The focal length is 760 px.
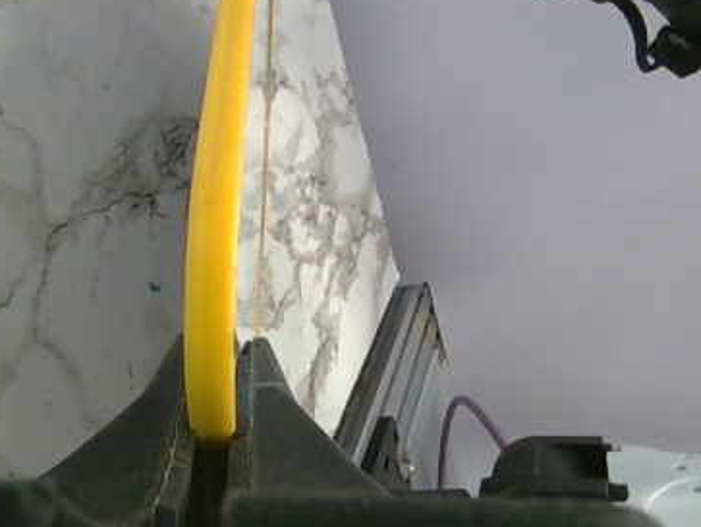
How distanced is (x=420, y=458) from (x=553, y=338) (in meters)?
0.191

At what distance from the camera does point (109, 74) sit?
28.3cm

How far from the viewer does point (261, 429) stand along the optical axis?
0.306 feet

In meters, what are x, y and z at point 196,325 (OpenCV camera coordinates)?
(-0.018, 0.007, 0.087)

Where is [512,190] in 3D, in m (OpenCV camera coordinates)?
(0.142, -0.065, 0.691)

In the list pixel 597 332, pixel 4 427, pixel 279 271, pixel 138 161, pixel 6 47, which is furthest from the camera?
pixel 597 332

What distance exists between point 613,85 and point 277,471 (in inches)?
24.54

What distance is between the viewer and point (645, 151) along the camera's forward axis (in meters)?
0.658

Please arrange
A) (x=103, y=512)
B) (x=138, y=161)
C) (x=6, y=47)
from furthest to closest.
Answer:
(x=138, y=161)
(x=6, y=47)
(x=103, y=512)

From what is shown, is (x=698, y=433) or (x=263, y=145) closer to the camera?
(x=263, y=145)

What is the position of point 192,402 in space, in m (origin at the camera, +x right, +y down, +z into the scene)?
(-0.019, 0.017, 0.091)

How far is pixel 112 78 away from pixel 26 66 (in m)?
0.052

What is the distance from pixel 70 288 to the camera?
24.2 centimetres

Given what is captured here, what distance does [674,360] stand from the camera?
73.7cm

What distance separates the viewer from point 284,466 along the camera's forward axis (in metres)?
0.082

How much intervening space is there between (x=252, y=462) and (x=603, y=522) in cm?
5.5

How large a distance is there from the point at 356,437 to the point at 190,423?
0.422 meters

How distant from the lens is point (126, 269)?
275mm

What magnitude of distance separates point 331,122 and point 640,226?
302 mm

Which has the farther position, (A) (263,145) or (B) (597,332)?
(B) (597,332)

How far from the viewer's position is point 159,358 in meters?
0.289

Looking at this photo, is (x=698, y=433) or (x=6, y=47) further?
(x=698, y=433)

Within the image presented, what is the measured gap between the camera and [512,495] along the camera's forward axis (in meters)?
0.442
